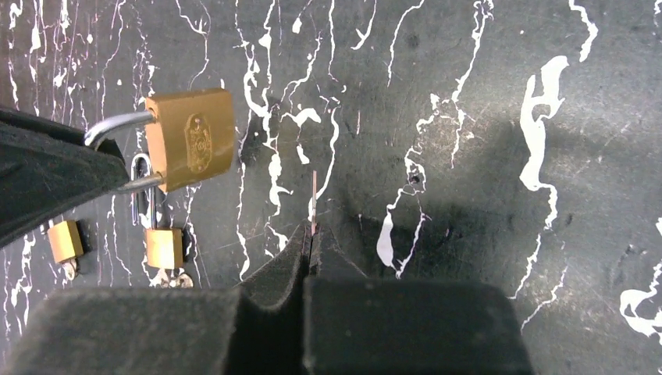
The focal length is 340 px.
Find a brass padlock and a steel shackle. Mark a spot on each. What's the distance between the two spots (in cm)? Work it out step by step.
Brass padlock: at (186, 117), depth ≈ 15.9 cm
Steel shackle: at (129, 120), depth ≈ 14.3 cm
Offset in the image plane ≈ 1.8 cm
Depth offset = 15.9 − 14.3 = 1.6 cm
Straight-line distance = √(offset in the image plane² + depth offset²) = √(1.8² + 1.6²) = 2.4 cm
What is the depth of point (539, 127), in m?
0.14
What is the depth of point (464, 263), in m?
0.15
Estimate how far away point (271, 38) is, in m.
0.19
